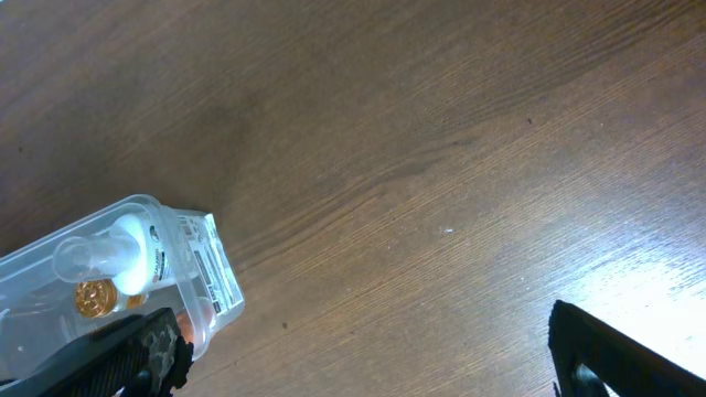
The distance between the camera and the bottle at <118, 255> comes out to 0.25 metres.
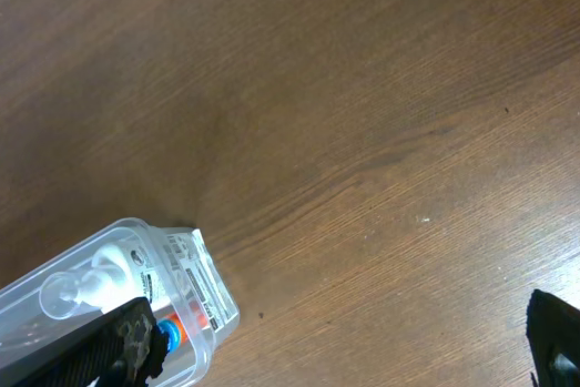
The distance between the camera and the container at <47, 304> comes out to 0.23 metres.
